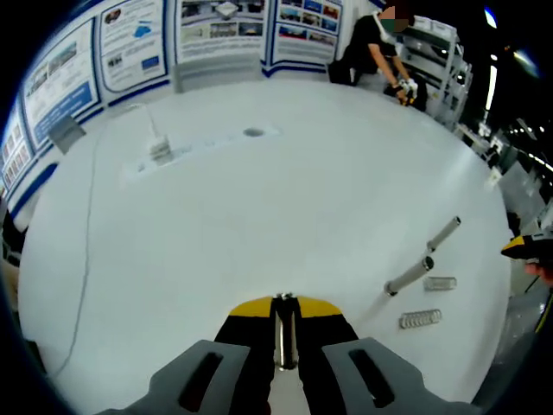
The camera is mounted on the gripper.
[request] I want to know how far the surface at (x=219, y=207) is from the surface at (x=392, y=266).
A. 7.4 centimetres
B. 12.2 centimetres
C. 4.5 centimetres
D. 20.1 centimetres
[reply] D.
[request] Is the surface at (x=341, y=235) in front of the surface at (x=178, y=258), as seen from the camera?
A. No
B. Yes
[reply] A.
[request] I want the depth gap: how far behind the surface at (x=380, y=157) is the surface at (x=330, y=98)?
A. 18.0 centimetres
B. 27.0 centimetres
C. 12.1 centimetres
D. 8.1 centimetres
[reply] B.
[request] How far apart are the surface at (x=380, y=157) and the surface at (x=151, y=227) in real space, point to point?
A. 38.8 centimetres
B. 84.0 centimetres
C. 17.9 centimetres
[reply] A.
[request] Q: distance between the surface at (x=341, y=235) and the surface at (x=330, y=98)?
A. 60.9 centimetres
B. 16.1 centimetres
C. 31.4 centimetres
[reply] A.
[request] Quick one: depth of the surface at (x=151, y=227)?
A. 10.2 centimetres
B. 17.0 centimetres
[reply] B.
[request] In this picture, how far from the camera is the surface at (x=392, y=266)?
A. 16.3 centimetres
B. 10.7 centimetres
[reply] A.
